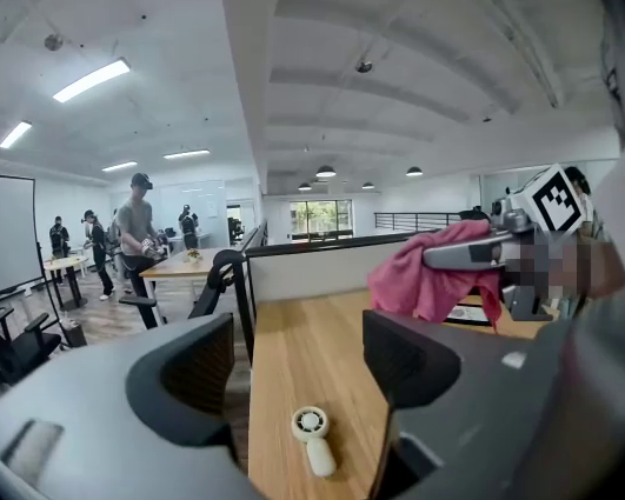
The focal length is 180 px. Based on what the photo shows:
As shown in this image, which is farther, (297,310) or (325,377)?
(297,310)

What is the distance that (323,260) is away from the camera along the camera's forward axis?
911 millimetres

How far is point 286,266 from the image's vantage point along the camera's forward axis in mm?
874

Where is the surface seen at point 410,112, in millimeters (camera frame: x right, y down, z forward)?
(2518, -3383, 3387)

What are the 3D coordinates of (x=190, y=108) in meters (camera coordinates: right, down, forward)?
(-2.596, -2.957, 2.580)

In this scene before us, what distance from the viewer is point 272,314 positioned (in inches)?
29.56

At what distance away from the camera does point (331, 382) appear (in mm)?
414

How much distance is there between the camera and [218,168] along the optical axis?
14.930 ft

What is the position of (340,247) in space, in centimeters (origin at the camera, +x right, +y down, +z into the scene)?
(14.8, -1.1, 92.6)

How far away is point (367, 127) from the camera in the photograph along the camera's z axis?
4.187 m

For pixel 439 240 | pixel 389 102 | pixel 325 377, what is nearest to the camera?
pixel 439 240

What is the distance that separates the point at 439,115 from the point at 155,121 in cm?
713.4

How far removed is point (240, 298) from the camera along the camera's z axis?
97.4 cm

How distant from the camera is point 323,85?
249.7 centimetres

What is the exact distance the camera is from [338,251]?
0.922 m

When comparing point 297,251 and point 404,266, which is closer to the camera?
point 404,266

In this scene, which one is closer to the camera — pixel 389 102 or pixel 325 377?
pixel 325 377

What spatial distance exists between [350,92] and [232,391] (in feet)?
15.520

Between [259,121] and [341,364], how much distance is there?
202.5cm

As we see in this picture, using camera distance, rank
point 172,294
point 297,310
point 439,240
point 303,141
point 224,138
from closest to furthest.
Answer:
point 439,240, point 297,310, point 172,294, point 224,138, point 303,141

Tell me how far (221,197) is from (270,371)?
543.4 cm

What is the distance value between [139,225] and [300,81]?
339.1cm

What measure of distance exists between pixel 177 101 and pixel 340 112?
12.061 ft
